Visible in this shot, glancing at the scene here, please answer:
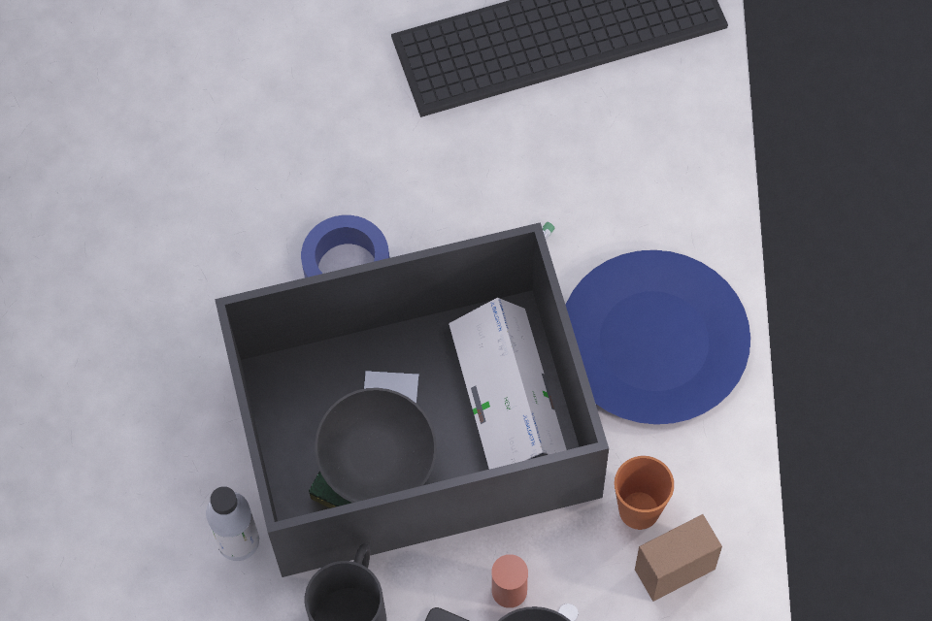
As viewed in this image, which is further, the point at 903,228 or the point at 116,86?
the point at 903,228

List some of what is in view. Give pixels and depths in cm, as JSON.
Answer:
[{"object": "bottle", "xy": [232, 524], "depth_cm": 242.5}, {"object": "cylinder", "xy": [510, 580], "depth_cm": 243.6}]

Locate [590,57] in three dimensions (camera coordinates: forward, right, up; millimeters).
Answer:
(2798, 166, 337)

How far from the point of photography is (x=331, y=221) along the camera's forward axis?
2664mm

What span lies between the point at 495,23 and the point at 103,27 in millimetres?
532

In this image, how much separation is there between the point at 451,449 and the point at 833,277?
1.00m

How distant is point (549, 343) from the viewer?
2.62m

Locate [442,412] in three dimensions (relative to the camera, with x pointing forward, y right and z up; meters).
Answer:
(2.602, -0.030, -0.127)

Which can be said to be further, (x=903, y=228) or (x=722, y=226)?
(x=903, y=228)

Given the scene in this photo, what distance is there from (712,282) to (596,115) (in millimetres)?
289

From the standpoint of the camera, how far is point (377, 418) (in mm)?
2552

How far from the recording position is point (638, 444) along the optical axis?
258.3 centimetres

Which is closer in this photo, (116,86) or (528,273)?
(528,273)

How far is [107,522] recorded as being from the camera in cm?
255.2

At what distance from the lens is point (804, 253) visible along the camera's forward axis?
3.36 metres

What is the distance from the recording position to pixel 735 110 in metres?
2.78

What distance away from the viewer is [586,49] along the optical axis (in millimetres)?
2799

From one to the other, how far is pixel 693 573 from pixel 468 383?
356 millimetres
